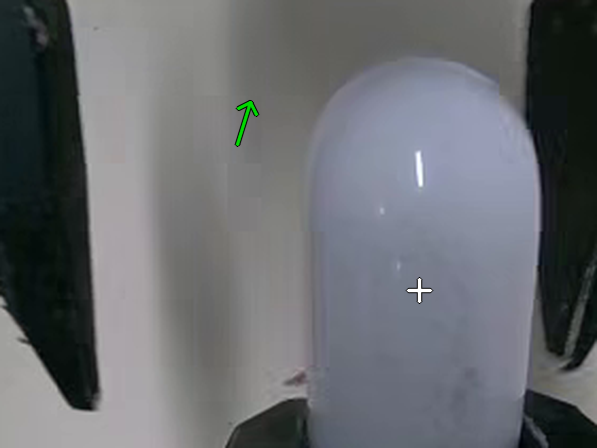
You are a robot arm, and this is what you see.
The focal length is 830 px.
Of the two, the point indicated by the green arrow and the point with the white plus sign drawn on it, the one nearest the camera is the point with the white plus sign drawn on it.
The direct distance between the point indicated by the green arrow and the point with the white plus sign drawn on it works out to 13 cm.
